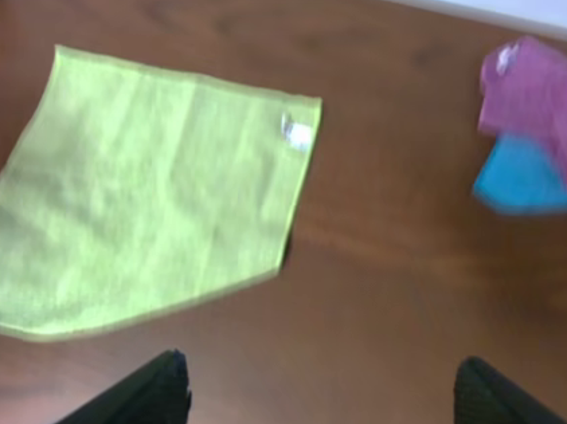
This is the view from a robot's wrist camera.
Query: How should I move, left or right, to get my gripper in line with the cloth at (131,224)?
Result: Left
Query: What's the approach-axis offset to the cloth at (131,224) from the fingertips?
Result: About 32.1 centimetres
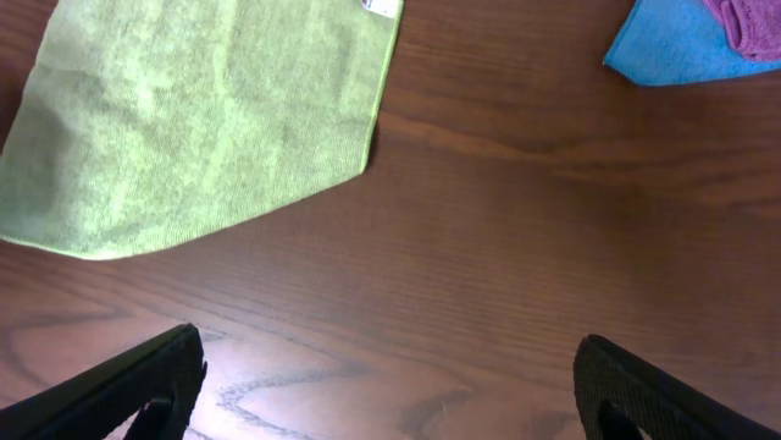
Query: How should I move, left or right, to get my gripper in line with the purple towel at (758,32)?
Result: Right
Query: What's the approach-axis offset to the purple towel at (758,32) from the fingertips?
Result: About 25.6 centimetres
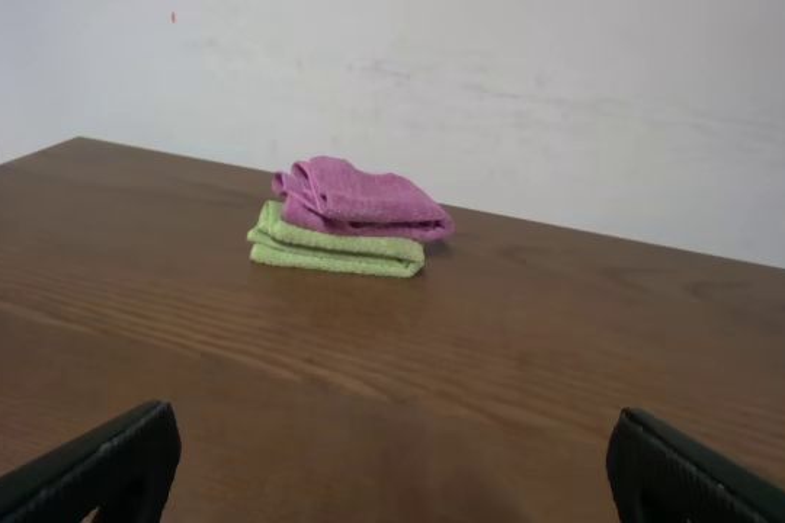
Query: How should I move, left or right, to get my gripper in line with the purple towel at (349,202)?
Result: Left
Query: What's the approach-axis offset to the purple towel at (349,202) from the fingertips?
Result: About 33.1 centimetres
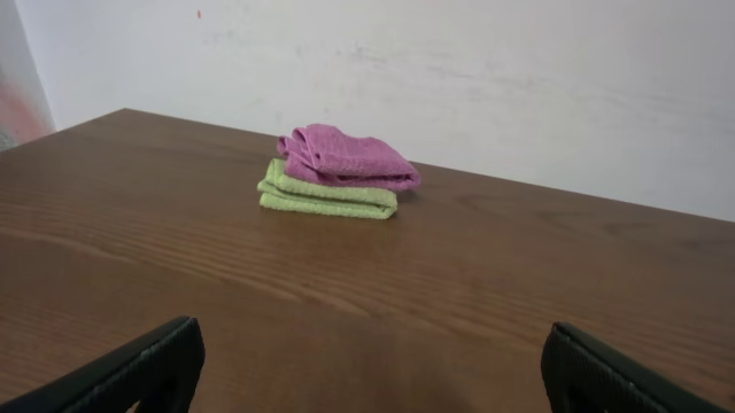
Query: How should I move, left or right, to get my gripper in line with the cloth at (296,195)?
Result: Left
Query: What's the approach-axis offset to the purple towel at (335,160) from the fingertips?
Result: About 33.0 centimetres
